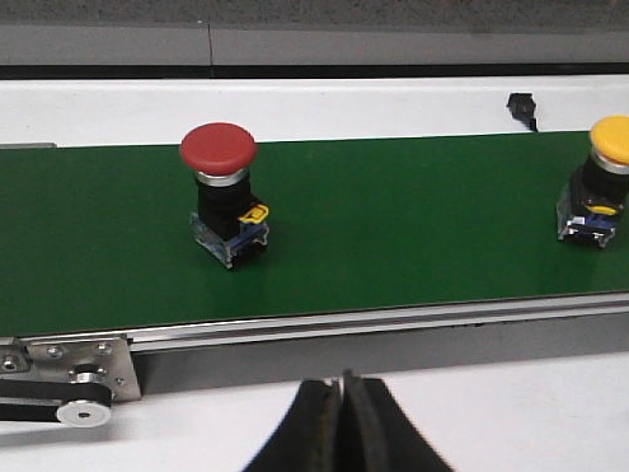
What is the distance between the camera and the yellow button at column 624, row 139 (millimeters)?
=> roughly 349 millimeters
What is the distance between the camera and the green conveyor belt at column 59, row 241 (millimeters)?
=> roughly 363 millimeters
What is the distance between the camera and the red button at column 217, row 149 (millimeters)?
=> roughly 315 millimeters
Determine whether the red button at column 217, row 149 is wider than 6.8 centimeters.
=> no
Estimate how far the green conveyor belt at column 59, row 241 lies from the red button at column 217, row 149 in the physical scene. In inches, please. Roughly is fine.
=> roughly 5 inches
